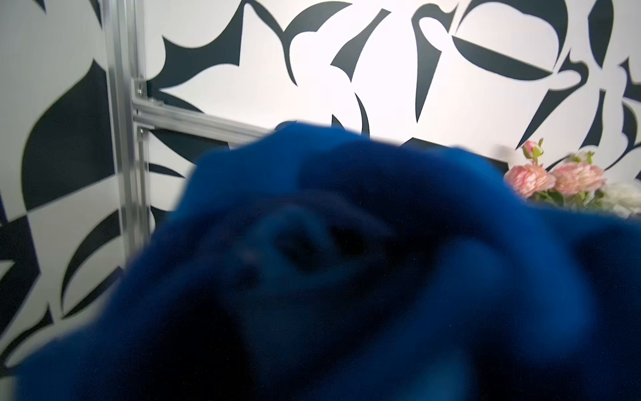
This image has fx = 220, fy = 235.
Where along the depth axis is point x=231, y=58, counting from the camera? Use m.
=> 0.360m
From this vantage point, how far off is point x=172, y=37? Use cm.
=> 34.2cm
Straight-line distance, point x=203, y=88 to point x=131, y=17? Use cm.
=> 11.6cm
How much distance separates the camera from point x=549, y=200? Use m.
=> 0.424m
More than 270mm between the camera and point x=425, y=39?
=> yes
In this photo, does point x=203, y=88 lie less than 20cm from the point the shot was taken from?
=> no
